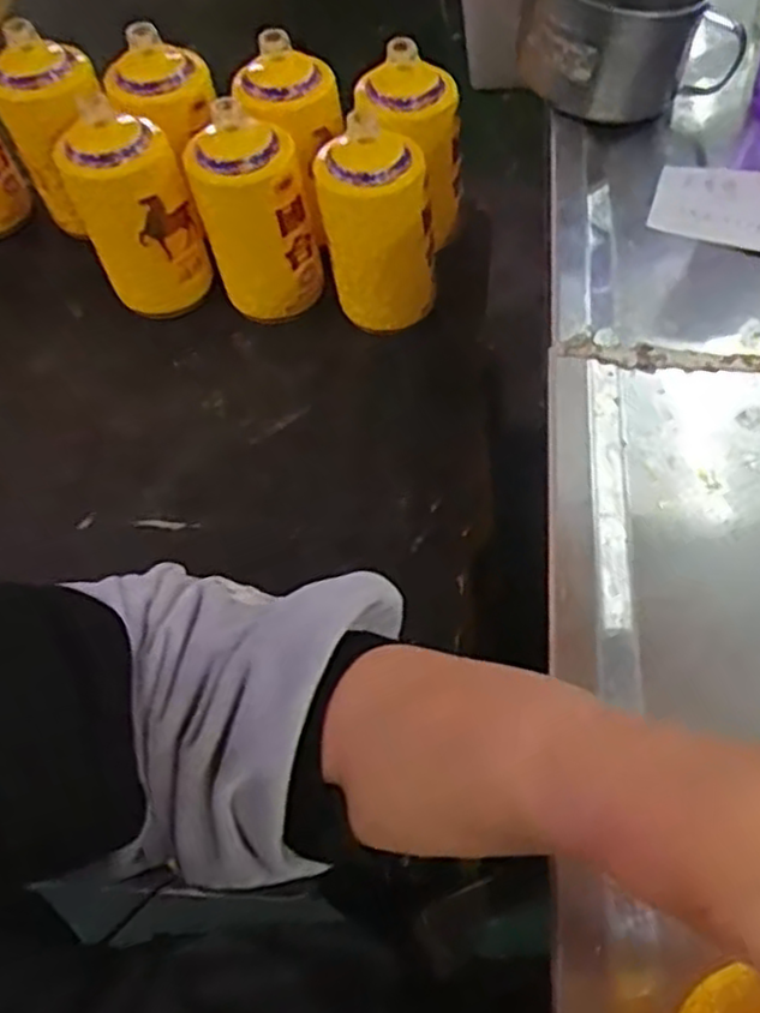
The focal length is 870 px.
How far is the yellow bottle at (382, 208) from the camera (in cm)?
71.3
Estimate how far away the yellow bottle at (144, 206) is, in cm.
74.5
